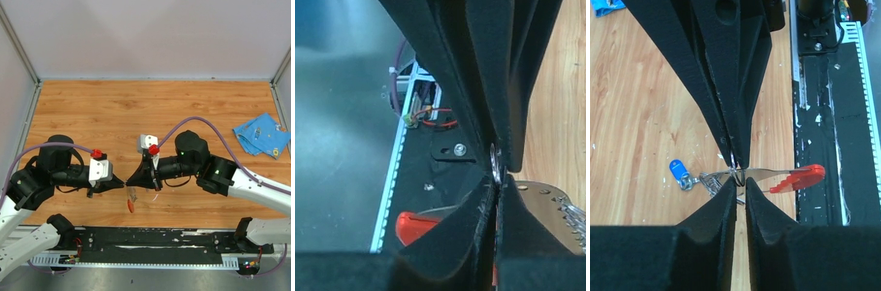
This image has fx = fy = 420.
Input: does the camera sit more than 10 inches from pixel (x=364, y=25)
(yes/no)
Output: Yes
Input: does pixel (x=385, y=138) sit further than 10 inches away from the lens
(yes/no)
Output: Yes
Input: Quick one: depth of pixel (x=298, y=236), in inches?
Output: Maybe 19.0 inches.
Input: Work out how far pixel (x=334, y=215) is from the camera's viewpoint. (in inches)
Output: It's about 18.9 inches away.
